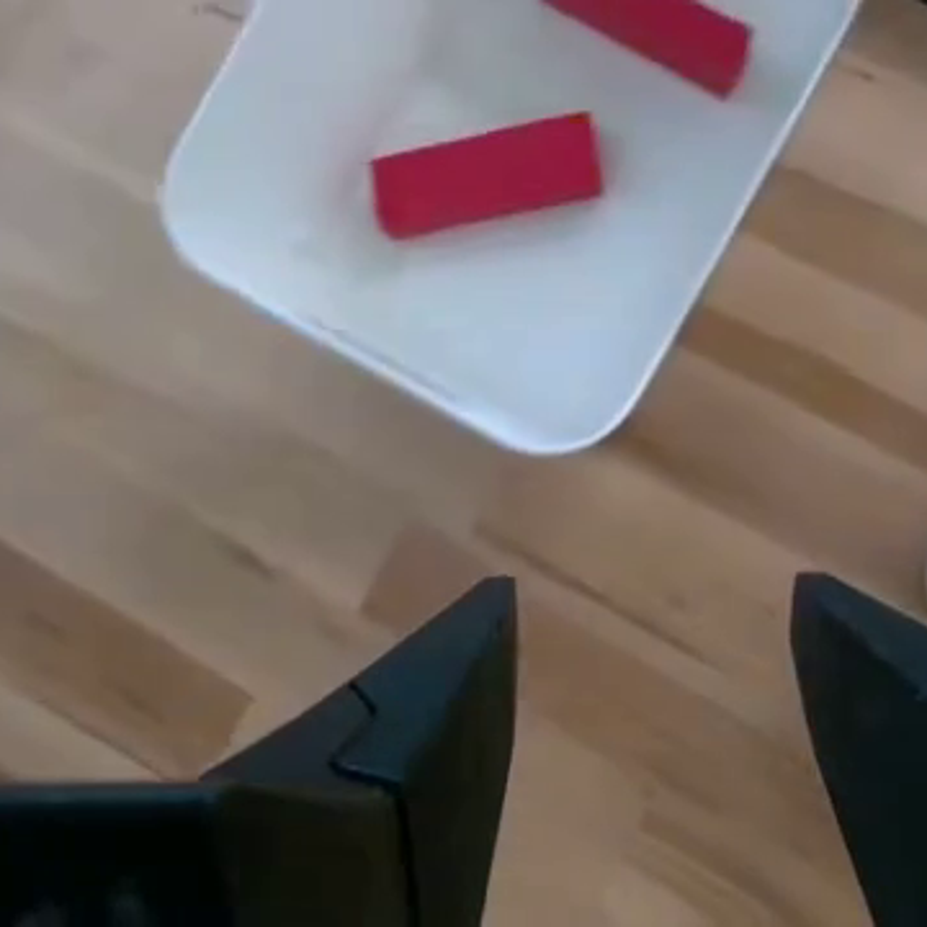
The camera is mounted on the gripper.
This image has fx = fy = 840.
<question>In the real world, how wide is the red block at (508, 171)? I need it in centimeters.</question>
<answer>2.6 centimeters</answer>
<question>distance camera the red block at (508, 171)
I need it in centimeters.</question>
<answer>27.8 centimeters</answer>
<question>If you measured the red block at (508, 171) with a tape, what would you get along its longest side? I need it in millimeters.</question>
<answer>75 millimeters</answer>
